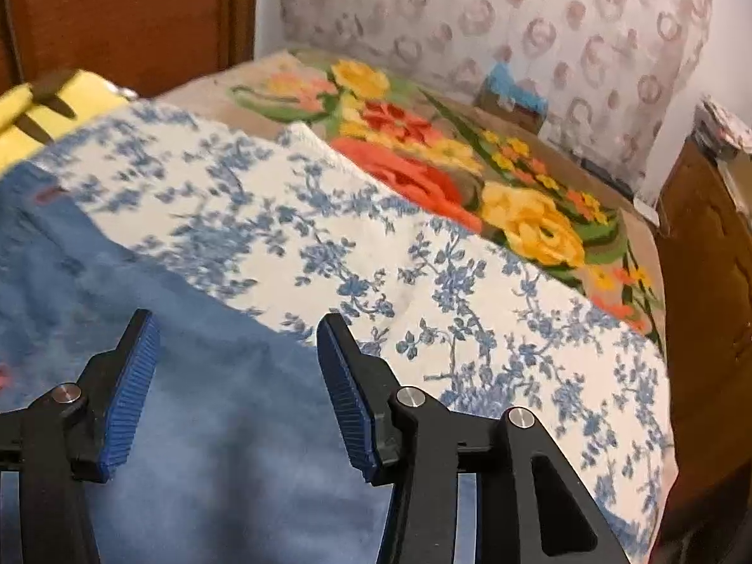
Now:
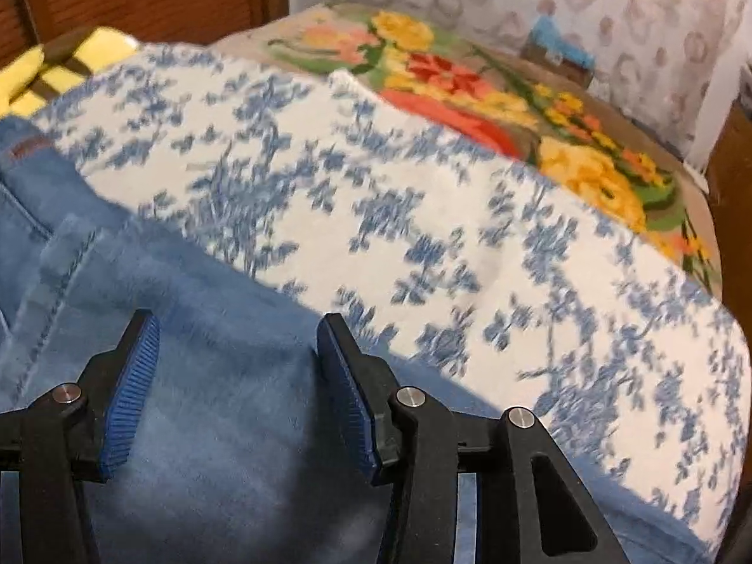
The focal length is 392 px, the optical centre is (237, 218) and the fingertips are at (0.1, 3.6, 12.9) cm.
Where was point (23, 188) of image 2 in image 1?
[49, 228]
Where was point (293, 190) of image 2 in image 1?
[254, 238]
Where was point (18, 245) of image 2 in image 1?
[45, 273]
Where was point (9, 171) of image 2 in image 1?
[34, 212]
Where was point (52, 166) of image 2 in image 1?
[71, 214]
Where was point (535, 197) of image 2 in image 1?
[449, 244]
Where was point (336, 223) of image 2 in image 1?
[286, 264]
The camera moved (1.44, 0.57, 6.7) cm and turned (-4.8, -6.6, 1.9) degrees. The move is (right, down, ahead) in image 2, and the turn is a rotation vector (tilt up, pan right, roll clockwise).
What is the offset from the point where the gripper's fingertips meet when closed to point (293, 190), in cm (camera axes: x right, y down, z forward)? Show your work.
In image 1: (254, 238)
Lens distortion: small
With the camera's turn undone = (254, 238) rotated by (4.8, 6.6, -1.9) degrees = (300, 204)
Parallax in y = 204 - 190 = 14 px
Pixels from centre = 204 - 218 = -14 px
Depth = (focal length · move down - pixels from centre · move ahead) / parallax = (392 · 0.57 - (-14) · 6.7) / 14 = (223.44 - (-93.8)) / 14 = 317.24 / 14 = 22.7 cm
Right of the camera = (x - centre x) · depth / focal length = (293 - 237) · 22.7 / 392 = 3.2 cm
Down from the camera = (y - centre y) · depth / focal length = (190 - 218) · 22.7 / 392 = -1.6 cm
From the fingertips = (right, down, depth) - fingertips = (3.2, -1.6, 22.7) - (0.1, 3.6, 12.9) = (3.1, -5.2, 9.8) cm
If I closed now, would that point be between the fingertips? no
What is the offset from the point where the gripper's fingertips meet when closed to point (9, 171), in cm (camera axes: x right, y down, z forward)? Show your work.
In image 1: (34, 212)
Lens distortion: too large to triangulate
Depth ≈ 17.8 cm
Right of the camera ≈ -11.9 cm
Down from the camera ≈ -2.4 cm
From the fingertips = (right, down, depth) - fingertips = (-11.9, -2.4, 17.8) - (0.1, 3.6, 12.9) = (-12.0, -6.0, 4.9) cm
If I closed now, would that point be between the fingertips? no
